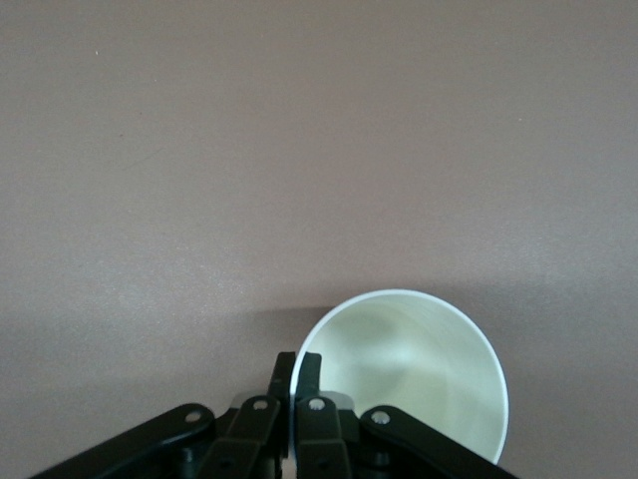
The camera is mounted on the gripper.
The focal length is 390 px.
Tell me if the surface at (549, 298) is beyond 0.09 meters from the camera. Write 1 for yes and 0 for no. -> 1
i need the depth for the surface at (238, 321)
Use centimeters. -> I'd say 21.3 centimeters.
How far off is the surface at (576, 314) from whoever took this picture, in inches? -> The camera is 8.7 inches from the surface at (576, 314).
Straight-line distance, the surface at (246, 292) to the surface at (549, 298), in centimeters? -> Close to 17.4 centimeters.
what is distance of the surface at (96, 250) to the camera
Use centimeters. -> Somewhere near 21.5 centimeters.
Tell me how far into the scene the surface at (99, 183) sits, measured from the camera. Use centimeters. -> Approximately 22.0 centimeters.
